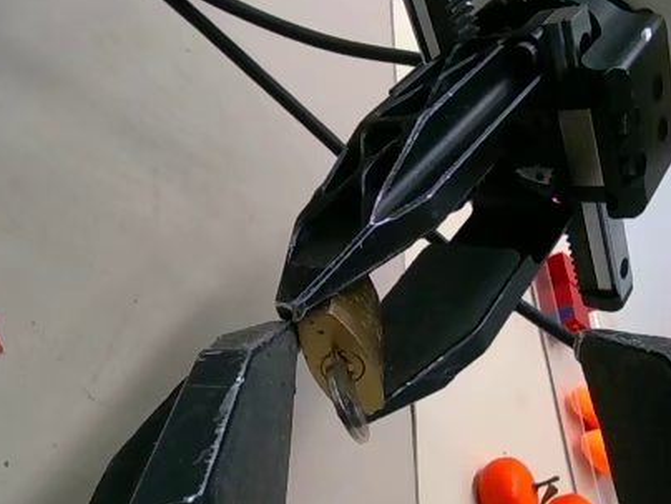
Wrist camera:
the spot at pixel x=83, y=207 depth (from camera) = 18.8 centimeters
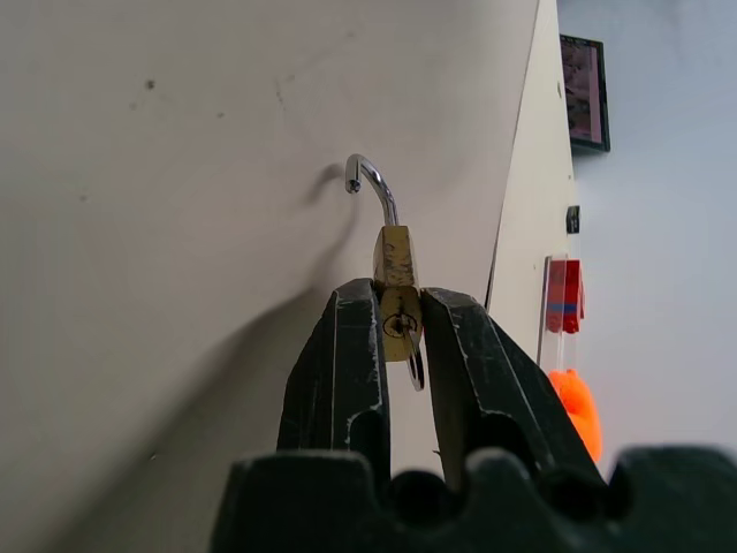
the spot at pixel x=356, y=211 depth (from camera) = 13.7 centimeters
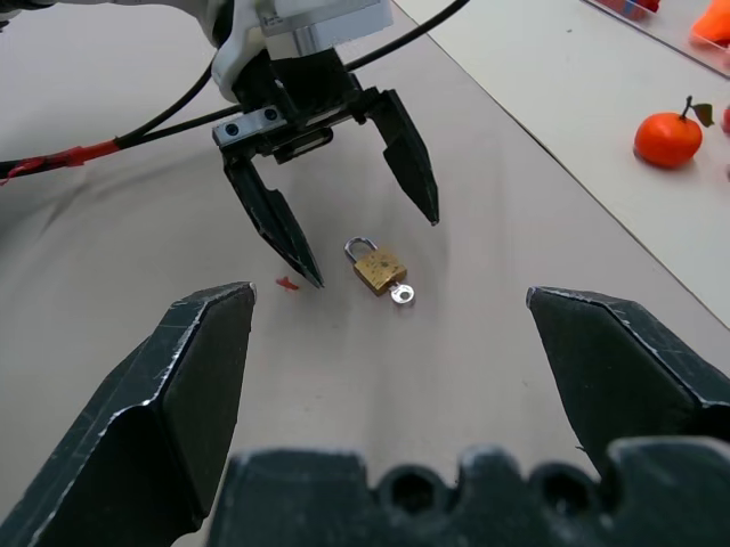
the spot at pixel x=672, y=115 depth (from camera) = 30.9 centimeters
